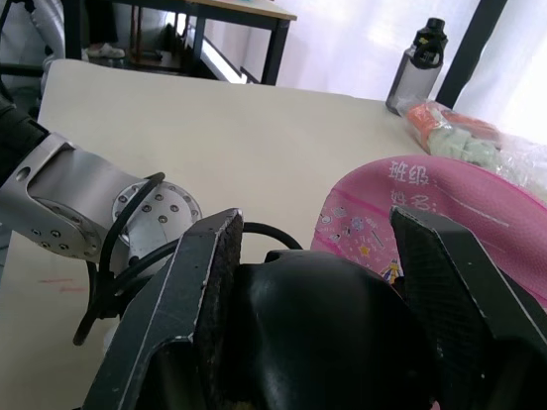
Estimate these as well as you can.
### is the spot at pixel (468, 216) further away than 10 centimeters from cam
Yep

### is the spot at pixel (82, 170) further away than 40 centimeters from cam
Nope

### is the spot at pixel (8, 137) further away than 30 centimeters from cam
Nope

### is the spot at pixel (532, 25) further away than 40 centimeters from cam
Yep

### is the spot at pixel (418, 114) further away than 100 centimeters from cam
Nope

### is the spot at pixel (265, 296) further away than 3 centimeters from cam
Yep

